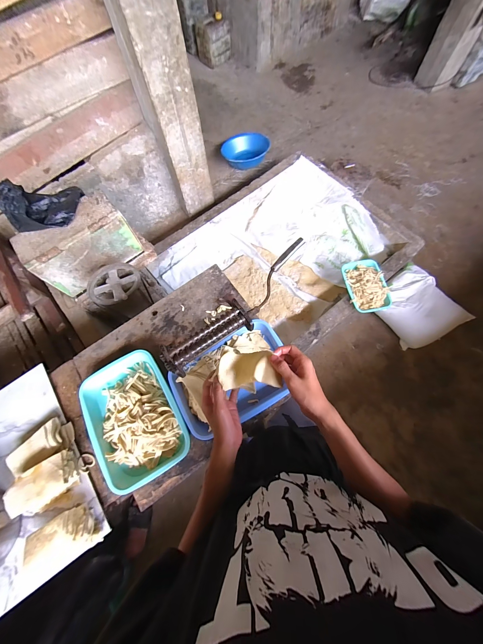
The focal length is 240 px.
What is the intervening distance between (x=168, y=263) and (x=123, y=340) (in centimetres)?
107.0

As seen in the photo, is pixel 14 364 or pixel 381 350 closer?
pixel 14 364

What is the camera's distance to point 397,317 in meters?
1.507

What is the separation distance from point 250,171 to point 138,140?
3.068 feet

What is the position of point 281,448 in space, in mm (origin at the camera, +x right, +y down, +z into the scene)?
(88, 278, 534)

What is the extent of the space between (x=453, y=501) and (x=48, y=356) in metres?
2.150

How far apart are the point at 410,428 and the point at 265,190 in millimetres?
1815

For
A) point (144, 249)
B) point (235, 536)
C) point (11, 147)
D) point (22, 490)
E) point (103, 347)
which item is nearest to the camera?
point (235, 536)

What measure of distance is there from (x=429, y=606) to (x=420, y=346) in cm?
165.7

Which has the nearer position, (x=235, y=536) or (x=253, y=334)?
(x=235, y=536)

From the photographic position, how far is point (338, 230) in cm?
176.0

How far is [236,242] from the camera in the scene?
1.781 meters

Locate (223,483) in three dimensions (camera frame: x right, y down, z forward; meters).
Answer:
(-0.031, 0.280, 0.420)

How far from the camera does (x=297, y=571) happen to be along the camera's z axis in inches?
9.19

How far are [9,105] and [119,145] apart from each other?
471mm

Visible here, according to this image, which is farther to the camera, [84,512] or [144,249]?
[144,249]

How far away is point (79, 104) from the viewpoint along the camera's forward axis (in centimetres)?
119.6

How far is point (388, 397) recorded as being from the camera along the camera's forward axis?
1445 mm

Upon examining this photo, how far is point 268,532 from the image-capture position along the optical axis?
28.7 centimetres

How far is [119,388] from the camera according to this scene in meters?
0.670

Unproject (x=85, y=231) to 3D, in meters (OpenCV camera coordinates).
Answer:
(-0.523, -0.304, 0.816)

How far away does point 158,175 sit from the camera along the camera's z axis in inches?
63.85

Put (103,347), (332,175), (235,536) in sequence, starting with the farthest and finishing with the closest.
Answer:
(332,175) → (103,347) → (235,536)
